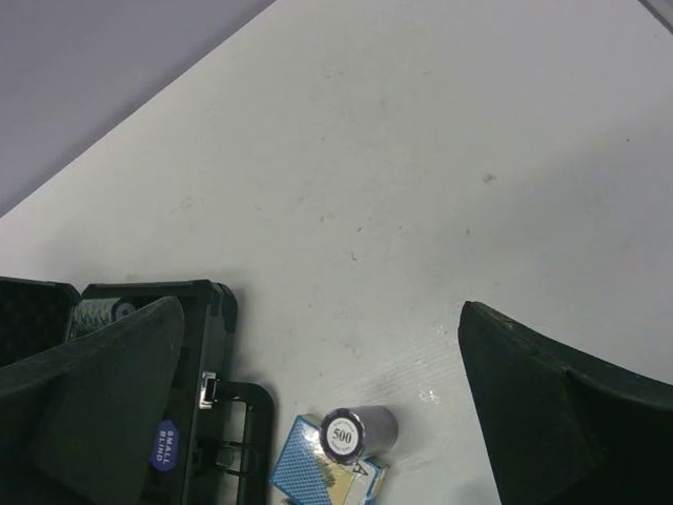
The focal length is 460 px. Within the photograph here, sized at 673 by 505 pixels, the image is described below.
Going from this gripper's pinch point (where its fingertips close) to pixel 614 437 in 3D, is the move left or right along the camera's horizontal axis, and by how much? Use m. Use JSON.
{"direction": "right", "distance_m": 0.048}

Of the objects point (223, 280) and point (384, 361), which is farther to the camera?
point (223, 280)

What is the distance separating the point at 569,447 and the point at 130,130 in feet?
2.361

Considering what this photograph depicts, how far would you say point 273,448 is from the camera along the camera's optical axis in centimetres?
43.8

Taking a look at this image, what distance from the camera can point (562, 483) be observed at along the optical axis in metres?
0.086

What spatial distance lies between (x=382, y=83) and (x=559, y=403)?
1.509ft

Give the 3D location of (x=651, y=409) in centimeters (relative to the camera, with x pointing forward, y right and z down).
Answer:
(6.3, 4.3, 2.2)

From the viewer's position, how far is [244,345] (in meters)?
0.485

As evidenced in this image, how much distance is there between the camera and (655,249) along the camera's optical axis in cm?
34.3

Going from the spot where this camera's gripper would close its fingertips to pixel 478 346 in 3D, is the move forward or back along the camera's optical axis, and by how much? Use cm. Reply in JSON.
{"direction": "back", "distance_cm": 1.8}

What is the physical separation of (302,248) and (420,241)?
0.128 meters

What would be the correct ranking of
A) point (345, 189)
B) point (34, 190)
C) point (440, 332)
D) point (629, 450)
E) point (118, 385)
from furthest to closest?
point (34, 190) → point (345, 189) → point (440, 332) → point (118, 385) → point (629, 450)

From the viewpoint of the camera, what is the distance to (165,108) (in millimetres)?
652

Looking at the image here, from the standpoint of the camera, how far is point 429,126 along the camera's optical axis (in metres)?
0.455

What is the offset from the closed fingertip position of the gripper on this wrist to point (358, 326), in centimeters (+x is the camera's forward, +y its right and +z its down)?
(28.5, 2.6, 5.2)

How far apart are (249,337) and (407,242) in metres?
0.194

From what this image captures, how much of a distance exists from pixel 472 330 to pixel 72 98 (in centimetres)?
68.6

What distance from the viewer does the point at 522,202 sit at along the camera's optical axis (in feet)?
1.299

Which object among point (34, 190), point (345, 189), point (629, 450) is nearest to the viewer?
point (629, 450)

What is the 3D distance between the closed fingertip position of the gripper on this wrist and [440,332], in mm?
271

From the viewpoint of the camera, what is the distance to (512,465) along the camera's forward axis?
108mm

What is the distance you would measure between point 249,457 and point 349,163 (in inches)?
12.10

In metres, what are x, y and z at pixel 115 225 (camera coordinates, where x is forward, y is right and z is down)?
(0.635, -0.311, -0.038)

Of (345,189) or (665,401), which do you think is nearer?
(665,401)

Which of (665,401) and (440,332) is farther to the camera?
(440,332)

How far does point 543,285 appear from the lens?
37.1 cm

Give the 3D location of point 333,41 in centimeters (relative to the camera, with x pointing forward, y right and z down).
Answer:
(54.0, -0.3, -25.1)
